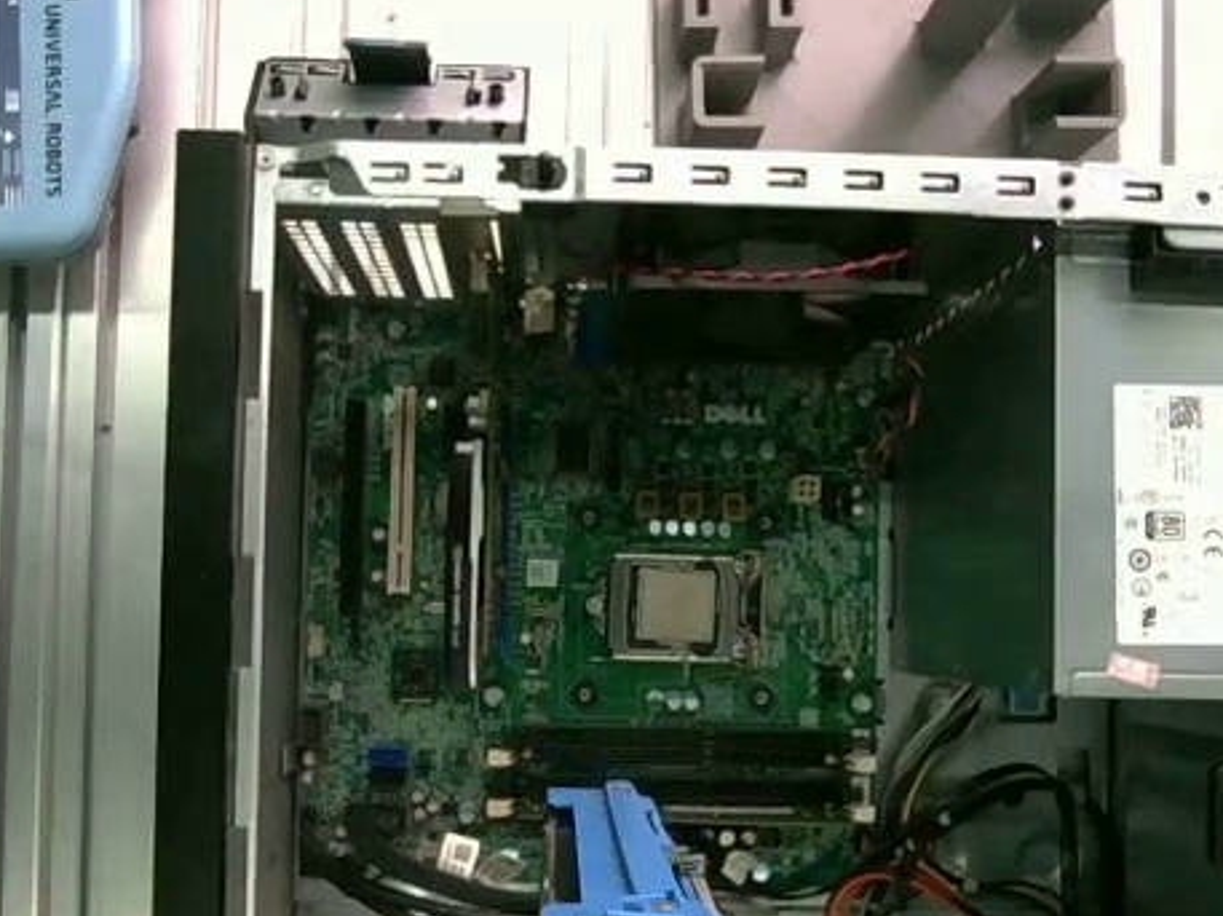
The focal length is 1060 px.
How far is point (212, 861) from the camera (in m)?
0.289
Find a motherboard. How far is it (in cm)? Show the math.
Position in the image: (592, 563)
Edges: (306, 591), (879, 591)
Span in pixels = 879 - 306 = 573 px
Physical span: about 24.2 cm
Depth = focal length * physical span / span in pixels = 1060 * 24.2 / 573 = 44.8 cm
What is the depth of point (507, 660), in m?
0.445
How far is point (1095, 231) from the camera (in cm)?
31.4
